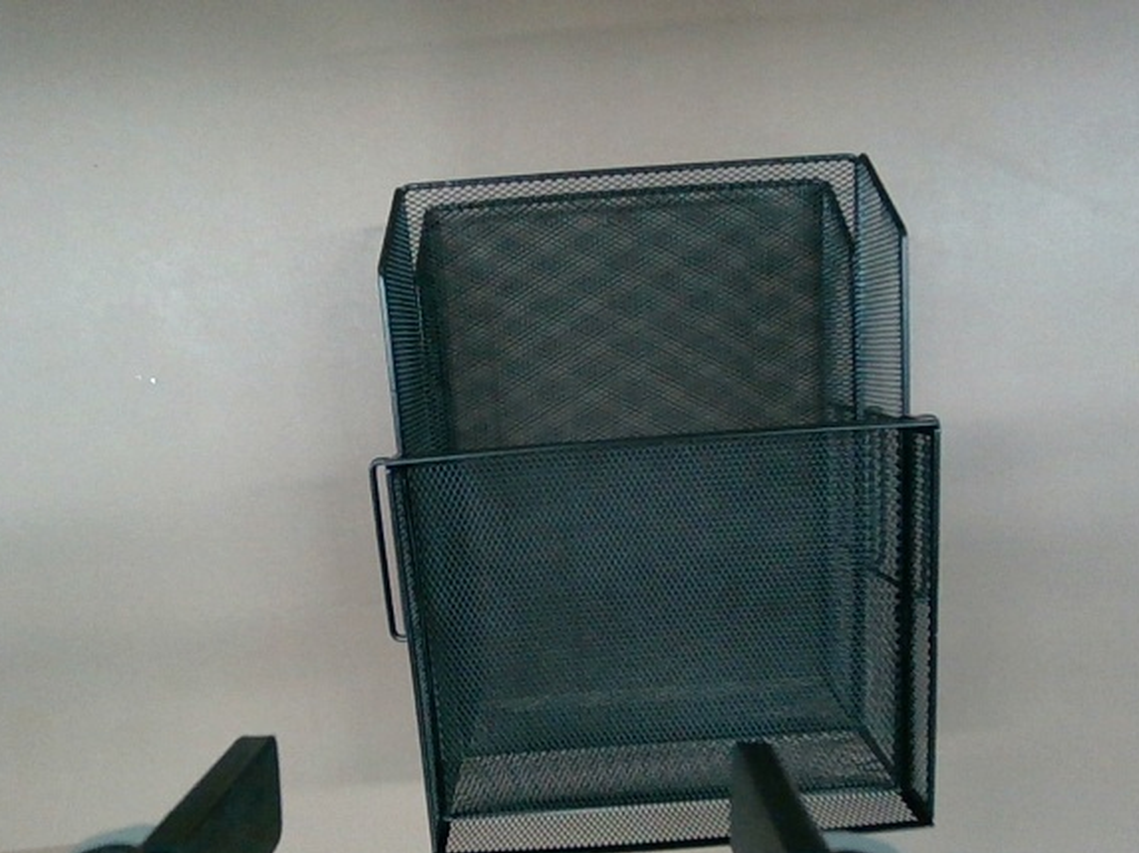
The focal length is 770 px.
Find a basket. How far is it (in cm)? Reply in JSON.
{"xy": [658, 488], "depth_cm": 49.4}
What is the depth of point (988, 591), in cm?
50.7
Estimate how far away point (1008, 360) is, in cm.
48.1
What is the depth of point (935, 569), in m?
0.353
